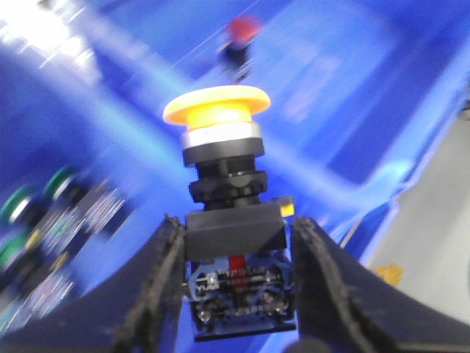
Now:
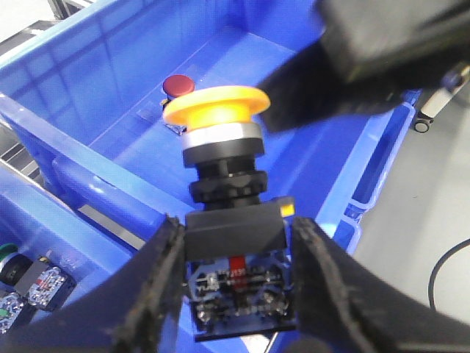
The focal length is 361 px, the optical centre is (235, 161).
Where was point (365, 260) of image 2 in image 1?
[396, 244]
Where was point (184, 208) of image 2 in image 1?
hidden
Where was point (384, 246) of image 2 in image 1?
[417, 232]
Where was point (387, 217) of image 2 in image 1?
[423, 203]
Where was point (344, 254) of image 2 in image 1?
on the gripper
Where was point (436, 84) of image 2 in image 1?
moved
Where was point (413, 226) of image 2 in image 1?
[450, 215]
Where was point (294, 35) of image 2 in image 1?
out of view
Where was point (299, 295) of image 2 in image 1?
on the gripper
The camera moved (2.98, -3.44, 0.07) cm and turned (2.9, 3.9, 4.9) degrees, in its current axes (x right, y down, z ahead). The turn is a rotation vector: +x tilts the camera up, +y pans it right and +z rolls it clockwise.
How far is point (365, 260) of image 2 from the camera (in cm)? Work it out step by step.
Match in image 1: (396, 244)
Lens distortion: small
With the camera's turn undone = (396, 244) rotated by (-2.9, -3.9, -4.9) degrees = (376, 248)
Parallax in y = 248 - 260 = -12 px
Pixels from centre = 248 - 161 = 87 px
Depth = (focal length * move down - pixels from centre * move ahead) / parallax = (361 * (-3.44) - 87 * 0.07) / (-12) = (-1241.84 - 6.09) / (-12) = -1247.93 / (-12) = 104.0 cm
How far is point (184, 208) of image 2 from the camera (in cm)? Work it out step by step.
Match in image 1: hidden, so can't triangulate
Depth by eye ~ 24.8 cm
